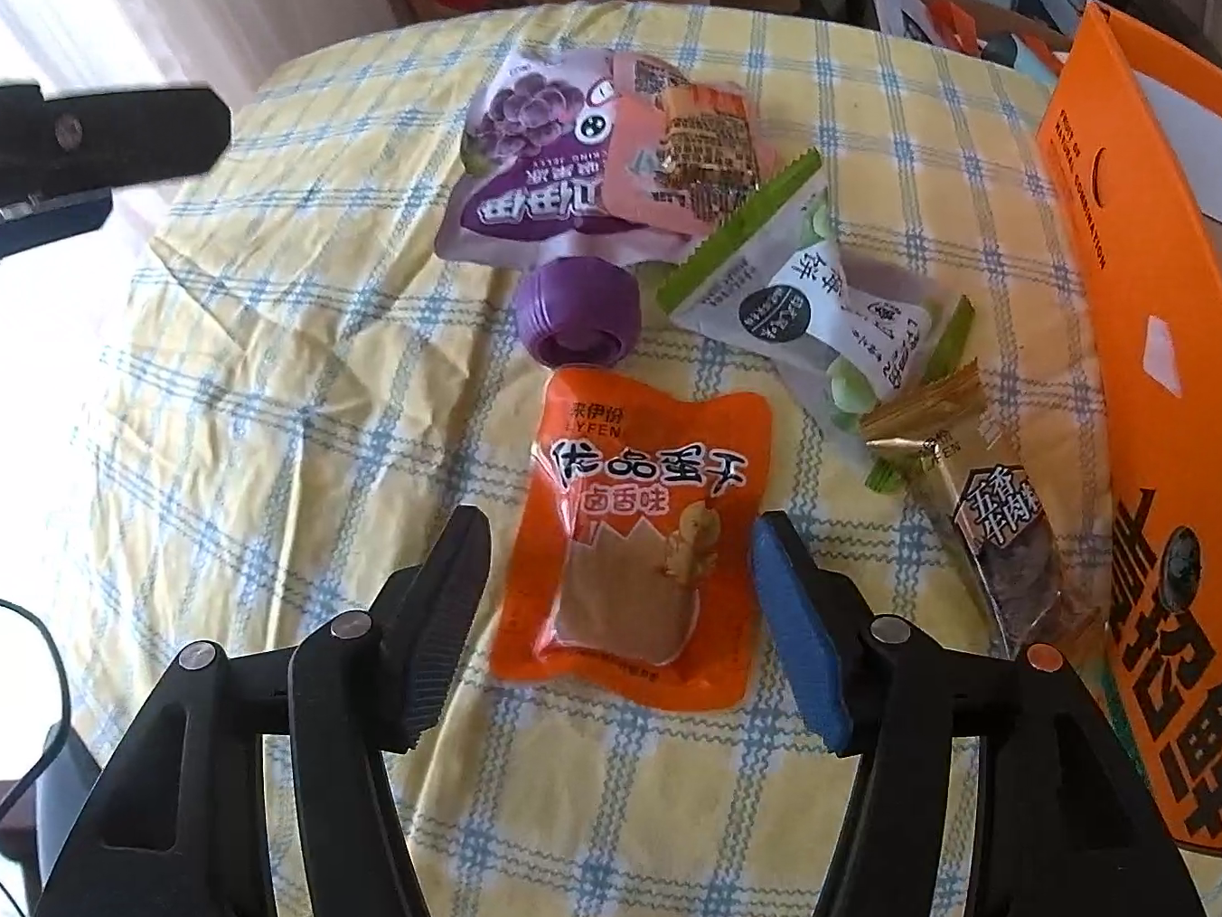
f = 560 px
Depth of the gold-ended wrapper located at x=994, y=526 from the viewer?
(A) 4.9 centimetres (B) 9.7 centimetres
B
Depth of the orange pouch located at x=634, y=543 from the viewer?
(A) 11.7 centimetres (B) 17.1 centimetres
A
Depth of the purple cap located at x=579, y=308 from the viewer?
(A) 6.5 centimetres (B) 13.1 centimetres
B
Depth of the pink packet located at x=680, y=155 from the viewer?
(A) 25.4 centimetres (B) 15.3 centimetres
B
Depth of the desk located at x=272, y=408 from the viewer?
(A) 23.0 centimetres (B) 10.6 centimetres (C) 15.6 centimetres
C
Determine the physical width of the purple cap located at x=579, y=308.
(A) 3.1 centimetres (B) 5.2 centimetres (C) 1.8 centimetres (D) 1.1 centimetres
A
